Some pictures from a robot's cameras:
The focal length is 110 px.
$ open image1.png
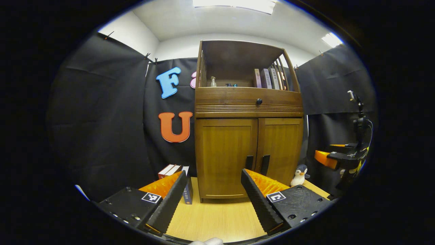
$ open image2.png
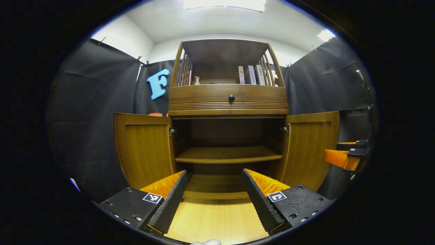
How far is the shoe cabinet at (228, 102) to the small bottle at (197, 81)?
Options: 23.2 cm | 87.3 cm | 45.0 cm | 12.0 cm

45.0 cm

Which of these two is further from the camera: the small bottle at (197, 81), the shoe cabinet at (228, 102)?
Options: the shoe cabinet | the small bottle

the small bottle

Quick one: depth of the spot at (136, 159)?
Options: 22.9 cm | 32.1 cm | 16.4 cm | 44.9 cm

22.9 cm

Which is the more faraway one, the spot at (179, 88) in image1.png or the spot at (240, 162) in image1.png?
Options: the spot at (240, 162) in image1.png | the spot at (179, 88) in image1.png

the spot at (179, 88) in image1.png

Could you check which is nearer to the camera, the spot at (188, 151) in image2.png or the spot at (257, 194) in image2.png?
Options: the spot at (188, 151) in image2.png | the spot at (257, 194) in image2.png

the spot at (257, 194) in image2.png

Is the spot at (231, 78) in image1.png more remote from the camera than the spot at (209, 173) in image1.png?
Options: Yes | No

Yes

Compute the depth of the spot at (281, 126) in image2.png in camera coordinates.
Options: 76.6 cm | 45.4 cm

45.4 cm

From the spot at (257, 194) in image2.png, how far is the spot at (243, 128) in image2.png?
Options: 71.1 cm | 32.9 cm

71.1 cm

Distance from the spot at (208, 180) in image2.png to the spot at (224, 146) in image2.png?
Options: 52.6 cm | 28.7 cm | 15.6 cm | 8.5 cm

28.7 cm

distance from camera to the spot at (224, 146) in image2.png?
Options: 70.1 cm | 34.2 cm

70.1 cm

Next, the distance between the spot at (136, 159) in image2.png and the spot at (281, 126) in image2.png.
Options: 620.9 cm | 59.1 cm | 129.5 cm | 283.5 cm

59.1 cm

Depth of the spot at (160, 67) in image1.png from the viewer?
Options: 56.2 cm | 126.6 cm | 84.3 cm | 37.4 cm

84.3 cm

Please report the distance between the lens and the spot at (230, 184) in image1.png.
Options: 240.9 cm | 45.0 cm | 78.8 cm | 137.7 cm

45.0 cm

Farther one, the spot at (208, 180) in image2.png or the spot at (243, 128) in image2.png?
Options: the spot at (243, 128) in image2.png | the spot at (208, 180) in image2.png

the spot at (243, 128) in image2.png

